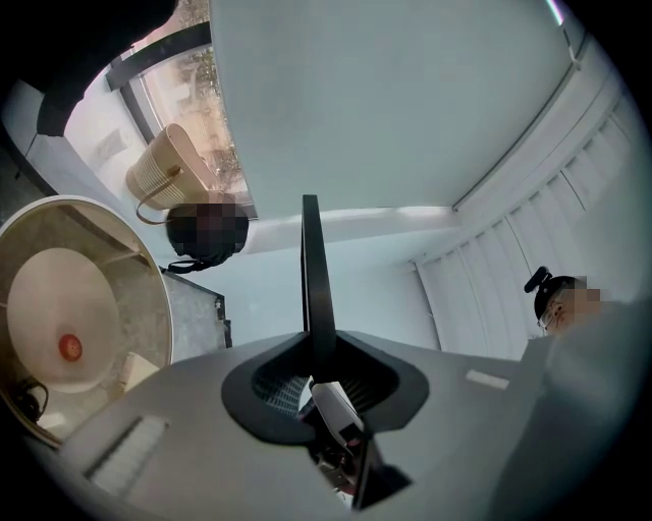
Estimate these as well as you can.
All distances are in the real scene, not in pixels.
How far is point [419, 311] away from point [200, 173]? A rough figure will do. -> Approximately 2.4 meters.
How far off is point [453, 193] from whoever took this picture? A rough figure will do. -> Approximately 1.0 meters.
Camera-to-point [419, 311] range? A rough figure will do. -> Approximately 1.8 meters.
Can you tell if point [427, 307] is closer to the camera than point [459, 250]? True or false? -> False.
